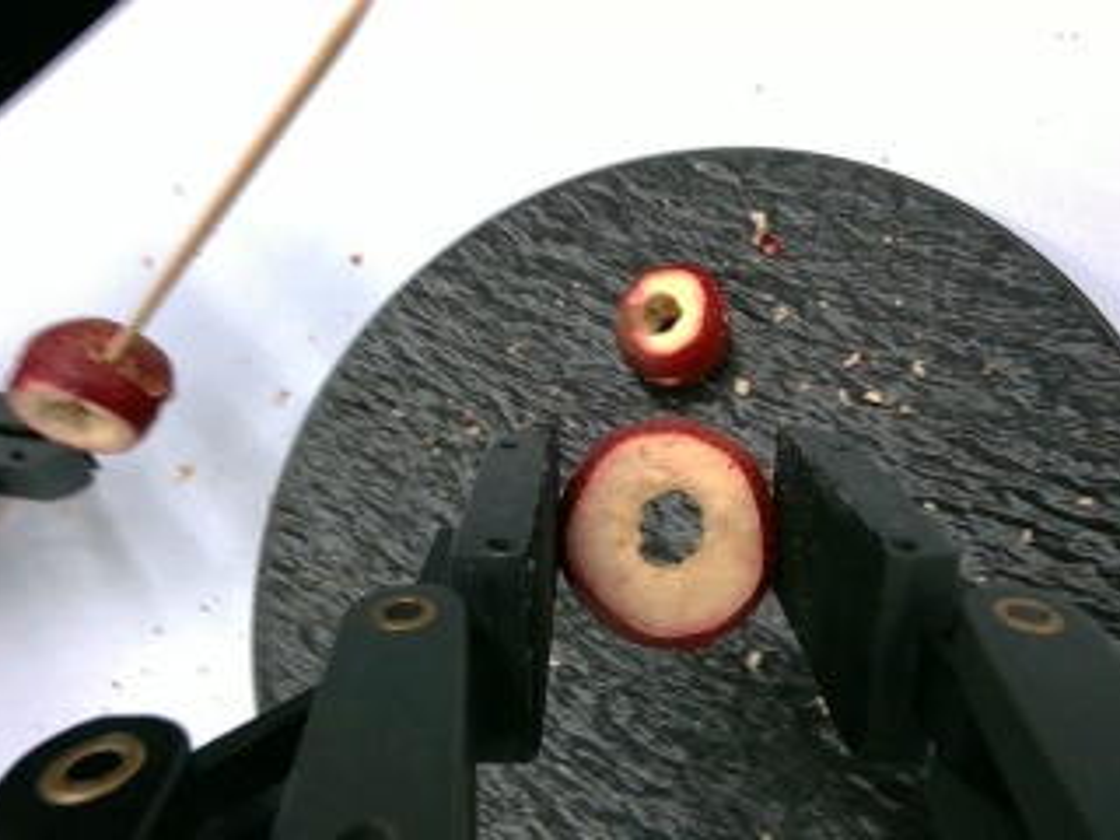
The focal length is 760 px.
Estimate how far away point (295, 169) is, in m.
0.294
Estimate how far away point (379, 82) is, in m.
0.299
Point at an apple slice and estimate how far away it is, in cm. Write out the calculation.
Position in the image: (670, 603)
Opposite edges: (668, 418), (668, 645)
Span in the image = 645 - 418 = 227 px
True span ~ 3.0 cm
Distance = focal length * true span / span in the image = 760 * 3.0 / 227 = 10.0 cm
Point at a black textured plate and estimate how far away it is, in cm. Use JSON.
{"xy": [1016, 428], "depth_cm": 15.9}
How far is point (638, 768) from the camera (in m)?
0.163
